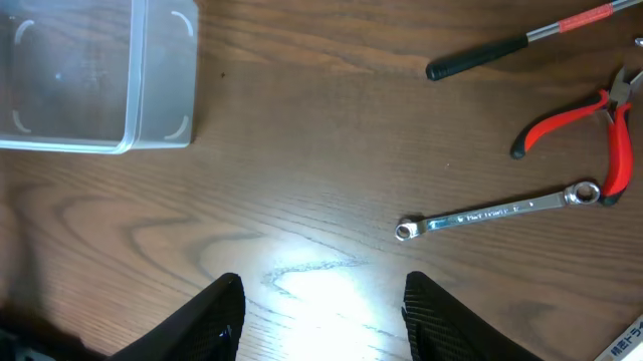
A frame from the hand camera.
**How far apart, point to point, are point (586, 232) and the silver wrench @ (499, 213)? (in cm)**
6.7 cm

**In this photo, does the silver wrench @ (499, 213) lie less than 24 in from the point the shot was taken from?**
Yes

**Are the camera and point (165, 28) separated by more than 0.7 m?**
No

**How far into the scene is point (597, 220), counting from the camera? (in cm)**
26.5 cm

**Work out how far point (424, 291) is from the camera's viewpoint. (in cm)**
7.8 cm

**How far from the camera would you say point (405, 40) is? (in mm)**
301 mm

